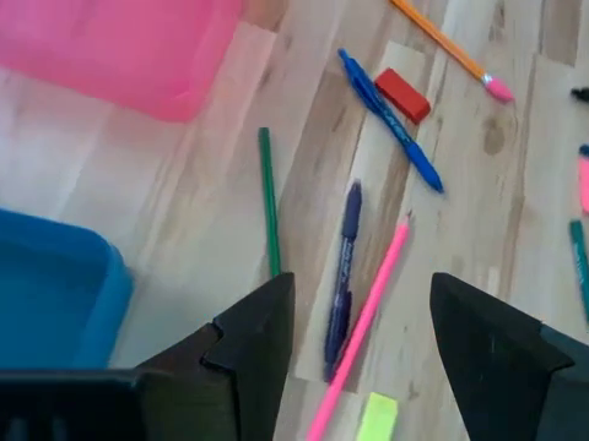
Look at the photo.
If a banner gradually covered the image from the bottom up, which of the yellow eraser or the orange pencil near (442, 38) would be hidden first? The yellow eraser
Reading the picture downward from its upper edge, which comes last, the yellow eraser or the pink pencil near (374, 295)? The yellow eraser
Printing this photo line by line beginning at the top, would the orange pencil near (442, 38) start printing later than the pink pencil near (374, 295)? No
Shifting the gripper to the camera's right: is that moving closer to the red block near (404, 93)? Yes
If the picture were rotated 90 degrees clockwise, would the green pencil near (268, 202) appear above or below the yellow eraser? Above
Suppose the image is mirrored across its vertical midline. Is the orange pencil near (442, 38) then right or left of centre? Left
